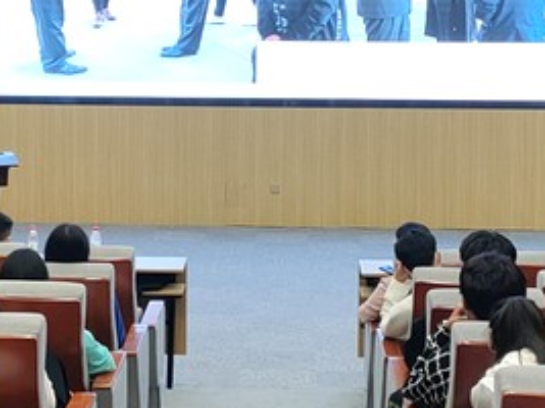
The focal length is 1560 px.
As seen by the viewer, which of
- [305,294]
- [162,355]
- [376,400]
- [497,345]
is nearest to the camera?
[497,345]

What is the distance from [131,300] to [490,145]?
18.6 feet

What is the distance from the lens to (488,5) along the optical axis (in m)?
11.7

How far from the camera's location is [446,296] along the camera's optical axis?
5.47 m

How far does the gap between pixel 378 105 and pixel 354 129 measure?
0.27m

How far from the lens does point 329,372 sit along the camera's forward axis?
797 cm

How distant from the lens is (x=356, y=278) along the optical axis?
34.0 ft

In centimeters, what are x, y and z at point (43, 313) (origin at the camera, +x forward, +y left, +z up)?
(533, 78, -37)

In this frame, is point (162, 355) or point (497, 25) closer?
point (162, 355)

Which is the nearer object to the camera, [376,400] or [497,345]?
[497,345]

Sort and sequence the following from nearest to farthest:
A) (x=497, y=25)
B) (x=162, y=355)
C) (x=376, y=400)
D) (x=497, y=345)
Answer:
(x=497, y=345) → (x=376, y=400) → (x=162, y=355) → (x=497, y=25)

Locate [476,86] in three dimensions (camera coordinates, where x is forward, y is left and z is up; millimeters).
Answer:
(11857, -1553, 894)

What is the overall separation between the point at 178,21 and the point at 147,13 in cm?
24

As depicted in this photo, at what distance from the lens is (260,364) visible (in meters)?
8.14

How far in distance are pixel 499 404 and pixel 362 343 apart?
424 cm

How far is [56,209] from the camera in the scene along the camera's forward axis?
12.2 metres

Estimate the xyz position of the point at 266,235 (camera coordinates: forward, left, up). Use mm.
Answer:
(11851, 47, -238)

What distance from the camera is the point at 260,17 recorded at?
11.8 m

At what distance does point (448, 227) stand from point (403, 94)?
1.09m

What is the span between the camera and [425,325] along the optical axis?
18.6 feet

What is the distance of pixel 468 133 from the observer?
39.2 ft

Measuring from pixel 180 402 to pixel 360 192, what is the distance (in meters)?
5.01

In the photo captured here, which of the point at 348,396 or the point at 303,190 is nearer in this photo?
the point at 348,396
